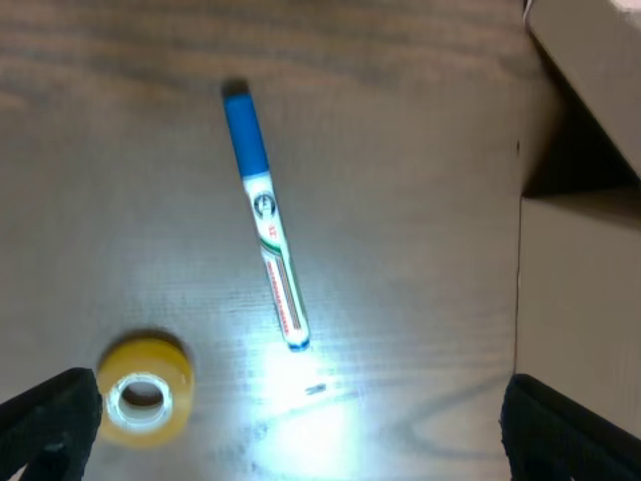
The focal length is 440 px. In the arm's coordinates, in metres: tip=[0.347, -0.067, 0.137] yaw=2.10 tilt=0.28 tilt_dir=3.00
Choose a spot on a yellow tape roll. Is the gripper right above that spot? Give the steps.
Yellow tape roll: at (147, 365)
Spot straight below the gripper: (246, 239)
Gap right in the image ≈ -0.055 m
Gap up in the image ≈ -0.064 m
Image right, in the arm's axes = (cos(yaw), sin(yaw)) = (cos(2.10), sin(2.10)) = (-0.505, 0.863)
Image up, in the arm's axes = (-sin(yaw), cos(yaw)) = (-0.863, -0.505)
Move = gap right × image right + gap up × image up = -0.055 × (-0.505, 0.863) + (-0.064) × (-0.863, -0.505) = (0.083, -0.015) m
New position = tip + move = (0.347, -0.067) + (0.083, -0.015) = (0.430, -0.082) m
Distance to move = √(0.083² + (-0.015)²) = 0.084 m
Lined up (within 0.02 m)? 0.084 ≥ 0.02, so no
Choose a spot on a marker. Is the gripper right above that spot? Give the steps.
Marker: at (250, 154)
Spot straight below the gripper: (246, 239)
Gap right in the image ≈ 0.001 m
Gap up in the image ≈ 0.047 m
Image right, in the arm's axes = (cos(yaw), sin(yaw)) = (cos(2.10), sin(2.10)) = (-0.505, 0.863)
Image up, in the arm's axes = (-sin(yaw), cos(yaw)) = (-0.863, -0.505)
Move = gap right × image right + gap up × image up = 0.001 × (-0.505, 0.863) + 0.047 × (-0.863, -0.505) = (-0.041, -0.023) m
New position = tip + move = (0.347, -0.067) + (-0.041, -0.023) = (0.306, -0.090) m
Distance to move = √((-0.041)² + (-0.023)²) = 0.047 m
Lined up (within 0.02 m)? 0.047 ≥ 0.02, so no
